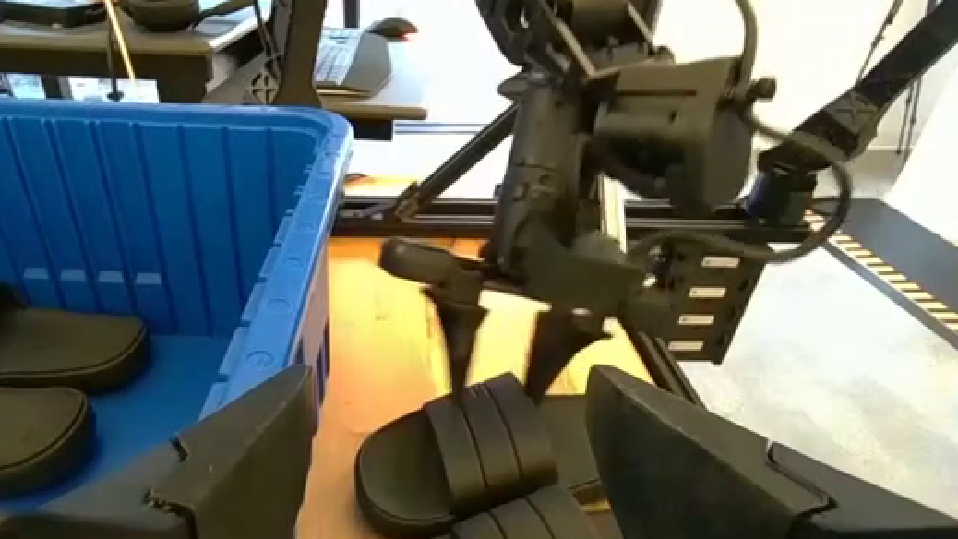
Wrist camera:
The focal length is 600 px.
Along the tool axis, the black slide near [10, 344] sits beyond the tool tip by 25.9 cm.
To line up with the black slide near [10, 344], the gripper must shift left.
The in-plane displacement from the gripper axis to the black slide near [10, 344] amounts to 26.5 cm left and 11.0 cm down.
